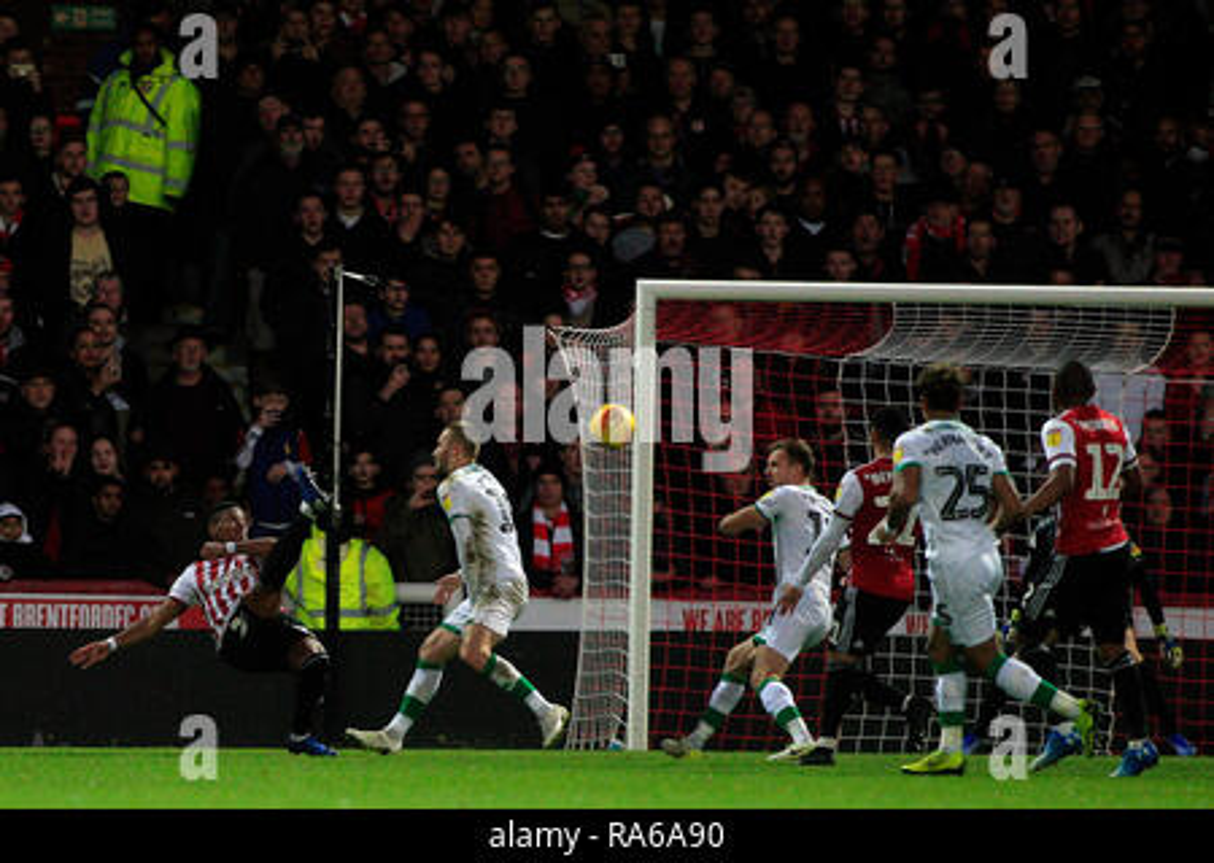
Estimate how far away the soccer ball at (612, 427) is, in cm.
1215.6
